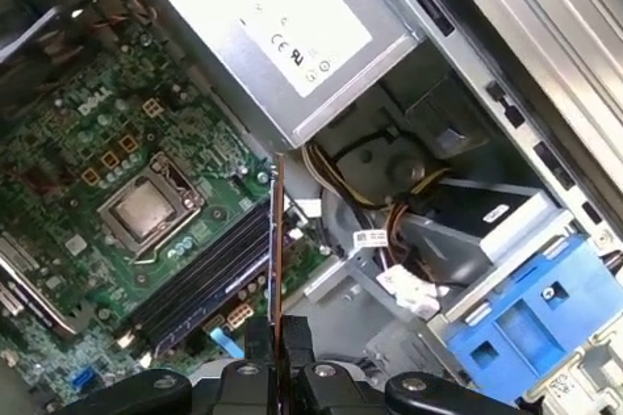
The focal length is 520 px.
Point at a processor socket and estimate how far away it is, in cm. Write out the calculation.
Position in the image: (159, 201)
Edge pixels: (117, 240), (184, 177)
Size in pixels = sqrt((184 - 117)^2 + (240 - 177)^2) = 92 px
True size: about 6.8 cm
Distance = focal length * true size / size in pixels = 520 * 6.8 / 92 = 38.4 cm
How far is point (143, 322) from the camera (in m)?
0.387
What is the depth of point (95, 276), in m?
0.389
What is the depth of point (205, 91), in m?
0.383
